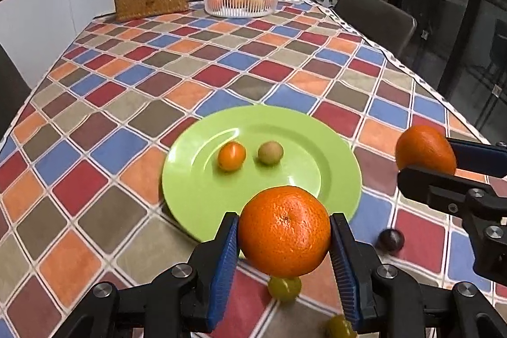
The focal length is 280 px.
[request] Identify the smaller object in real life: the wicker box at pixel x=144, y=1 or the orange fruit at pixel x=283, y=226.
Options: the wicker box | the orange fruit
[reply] the orange fruit
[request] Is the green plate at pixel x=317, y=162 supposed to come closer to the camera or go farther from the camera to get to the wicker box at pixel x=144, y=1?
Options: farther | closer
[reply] farther
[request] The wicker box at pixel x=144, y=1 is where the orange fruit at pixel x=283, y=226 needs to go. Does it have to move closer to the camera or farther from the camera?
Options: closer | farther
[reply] farther
